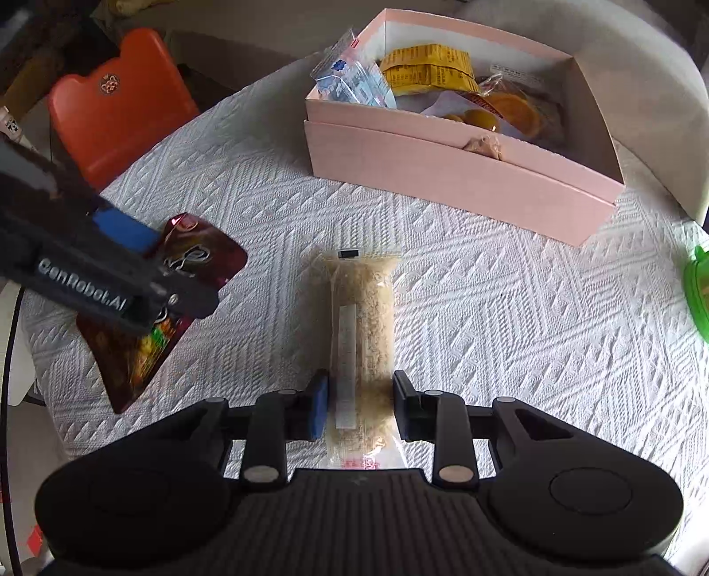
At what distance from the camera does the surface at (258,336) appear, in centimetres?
Looks like 17.7 centimetres.
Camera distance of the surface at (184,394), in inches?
Roughly 6.5 inches.
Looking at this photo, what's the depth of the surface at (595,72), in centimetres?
It's 20.4 centimetres away.
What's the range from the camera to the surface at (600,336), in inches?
Approximately 6.6 inches.
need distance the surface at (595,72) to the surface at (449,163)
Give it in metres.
Around 0.234 metres, point to point.
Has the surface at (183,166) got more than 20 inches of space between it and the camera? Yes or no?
No
